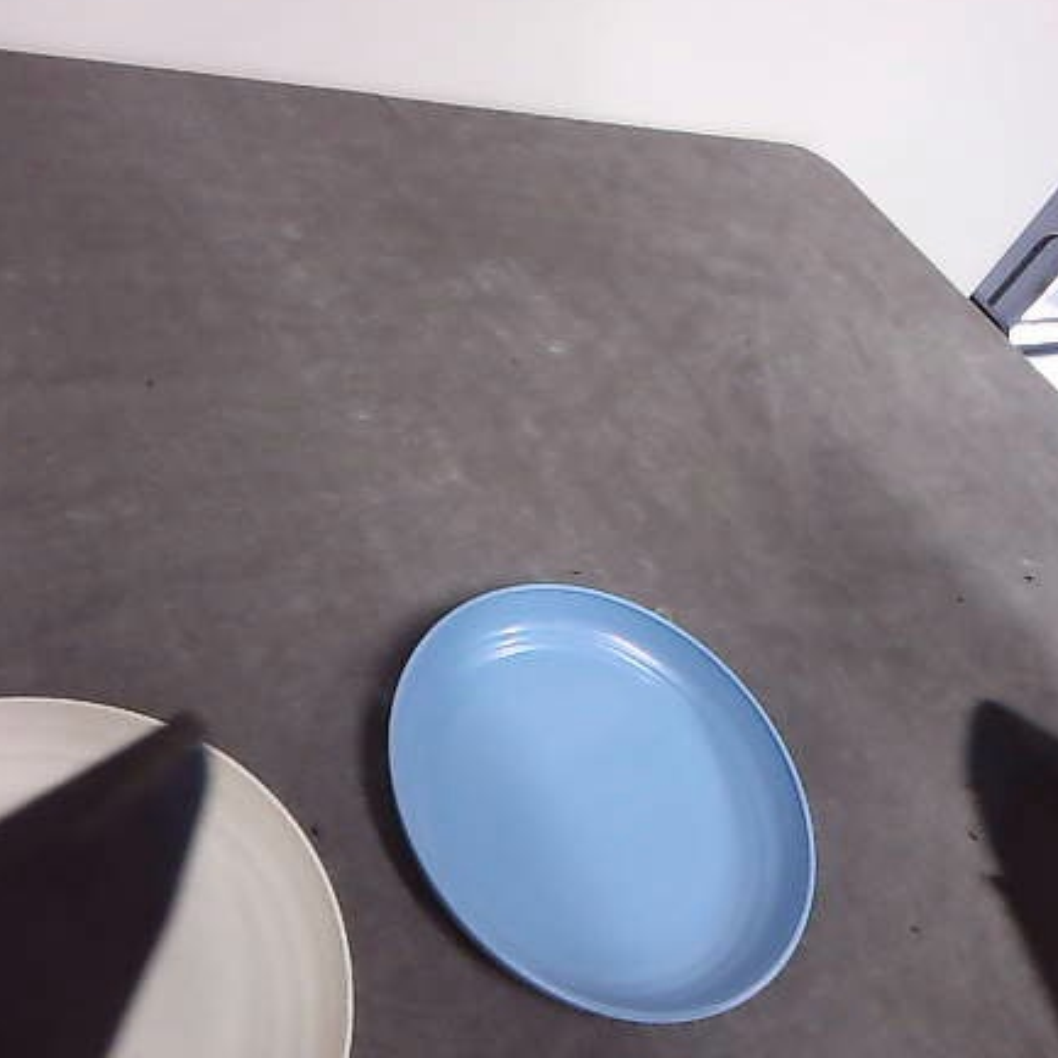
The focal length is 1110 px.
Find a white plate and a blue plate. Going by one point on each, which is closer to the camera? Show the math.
White plate: at (257, 919), depth ≈ 38.5 cm
Blue plate: at (602, 800), depth ≈ 48.3 cm
Comparison: 38.5 < 48.3
Closer to the camera: white plate
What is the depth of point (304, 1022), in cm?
36.8
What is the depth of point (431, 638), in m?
0.48
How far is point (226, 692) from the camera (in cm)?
44.6
